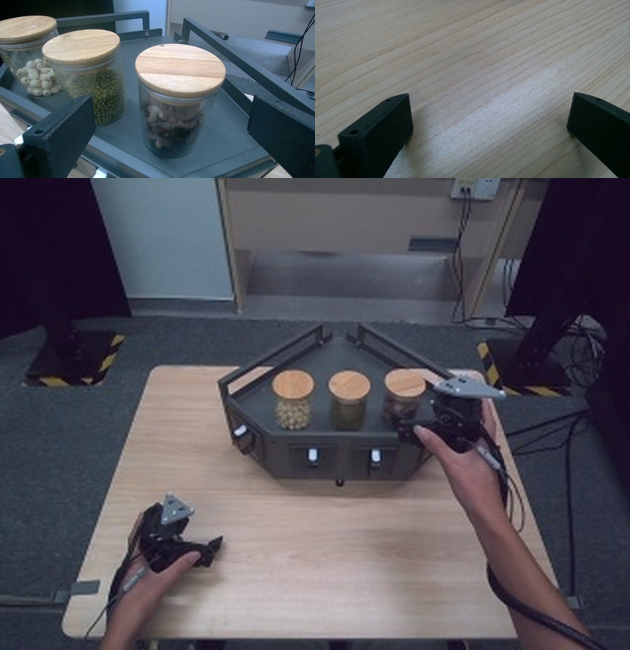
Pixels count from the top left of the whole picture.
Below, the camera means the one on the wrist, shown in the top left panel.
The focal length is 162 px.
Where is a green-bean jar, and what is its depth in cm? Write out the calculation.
Pixel: (90, 77)
Opposite edges: (59, 81), (123, 74)
Size in the image = √((123 − 59)² + (81 − 74)²) = 64 px
Real size ≈ 5.6 cm
Depth = focal length × real size / size in the image = 162 × 5.6 / 64 = 14.2 cm
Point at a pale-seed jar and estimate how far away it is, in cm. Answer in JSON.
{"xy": [30, 58], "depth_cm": 16.8}
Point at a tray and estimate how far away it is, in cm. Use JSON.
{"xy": [234, 122], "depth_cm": 18.3}
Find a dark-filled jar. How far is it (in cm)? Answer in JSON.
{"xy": [178, 111], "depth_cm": 10.8}
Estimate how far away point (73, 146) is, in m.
0.071
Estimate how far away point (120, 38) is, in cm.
32.7
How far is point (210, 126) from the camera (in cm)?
17.8
